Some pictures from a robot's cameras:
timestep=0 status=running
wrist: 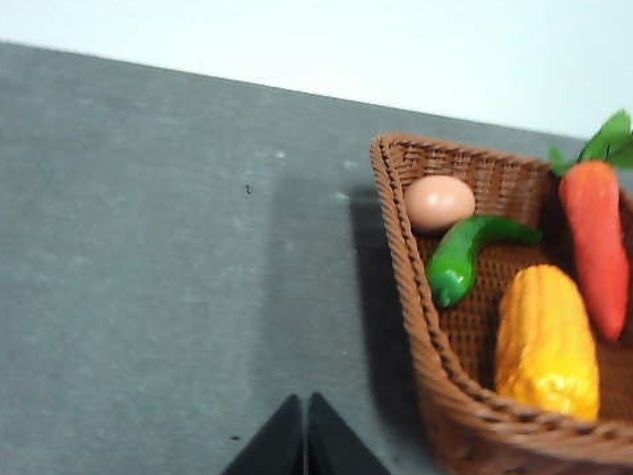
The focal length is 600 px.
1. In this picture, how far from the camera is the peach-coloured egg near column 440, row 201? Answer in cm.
~43.5 cm
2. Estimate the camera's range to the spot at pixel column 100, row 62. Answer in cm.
~70.1 cm
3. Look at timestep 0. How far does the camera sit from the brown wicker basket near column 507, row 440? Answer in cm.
~21.7 cm
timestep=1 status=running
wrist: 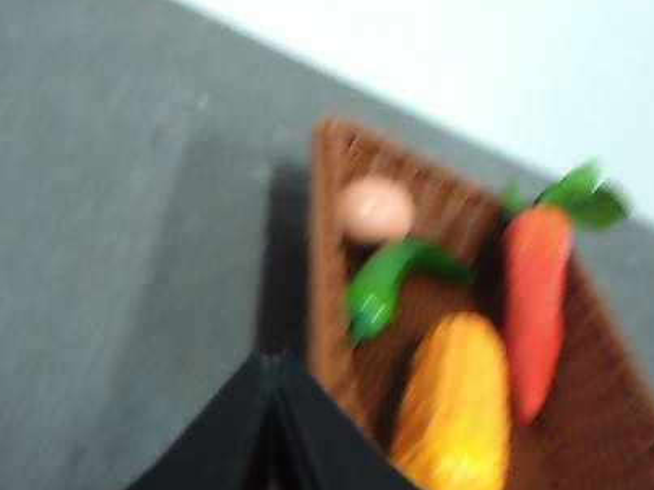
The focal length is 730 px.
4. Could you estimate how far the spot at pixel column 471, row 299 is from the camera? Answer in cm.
~50.7 cm
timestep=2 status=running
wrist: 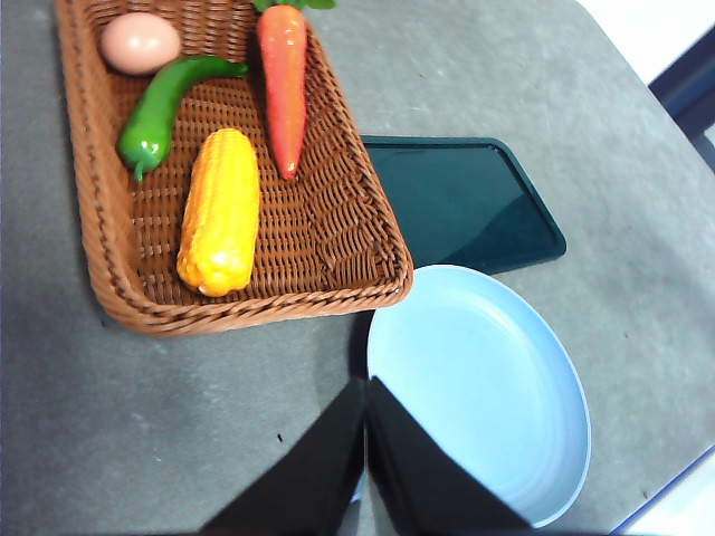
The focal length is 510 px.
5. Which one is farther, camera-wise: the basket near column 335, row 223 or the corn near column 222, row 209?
The basket
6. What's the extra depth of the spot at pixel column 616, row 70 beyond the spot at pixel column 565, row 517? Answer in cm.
~55.2 cm
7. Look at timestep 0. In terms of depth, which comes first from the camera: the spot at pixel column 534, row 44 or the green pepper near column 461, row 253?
The green pepper near column 461, row 253
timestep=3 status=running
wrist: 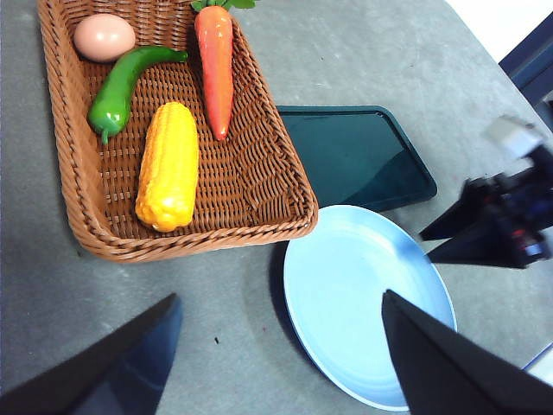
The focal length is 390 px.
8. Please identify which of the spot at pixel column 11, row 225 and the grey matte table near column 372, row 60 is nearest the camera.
The spot at pixel column 11, row 225
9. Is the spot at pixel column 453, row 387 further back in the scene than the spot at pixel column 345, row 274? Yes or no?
No
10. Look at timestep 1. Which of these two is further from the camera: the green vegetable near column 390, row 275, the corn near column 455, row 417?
The green vegetable
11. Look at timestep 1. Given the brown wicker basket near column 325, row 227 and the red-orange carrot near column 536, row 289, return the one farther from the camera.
The red-orange carrot
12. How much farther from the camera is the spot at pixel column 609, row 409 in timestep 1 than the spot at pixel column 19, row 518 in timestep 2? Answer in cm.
16.0 cm
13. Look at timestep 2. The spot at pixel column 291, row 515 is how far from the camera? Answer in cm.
~6.9 cm
